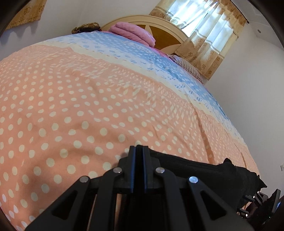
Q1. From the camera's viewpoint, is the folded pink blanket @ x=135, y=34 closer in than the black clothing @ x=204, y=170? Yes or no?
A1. No.

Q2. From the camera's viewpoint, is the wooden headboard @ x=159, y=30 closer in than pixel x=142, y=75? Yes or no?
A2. No.

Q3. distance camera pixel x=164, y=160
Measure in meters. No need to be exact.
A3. Looks like 0.13 meters.

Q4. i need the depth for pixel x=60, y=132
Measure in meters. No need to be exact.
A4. Roughly 0.10 meters from the viewpoint.

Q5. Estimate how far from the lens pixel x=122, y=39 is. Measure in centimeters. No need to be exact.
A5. Its depth is about 78 centimeters.

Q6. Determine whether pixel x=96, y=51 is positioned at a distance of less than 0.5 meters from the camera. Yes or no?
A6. Yes.

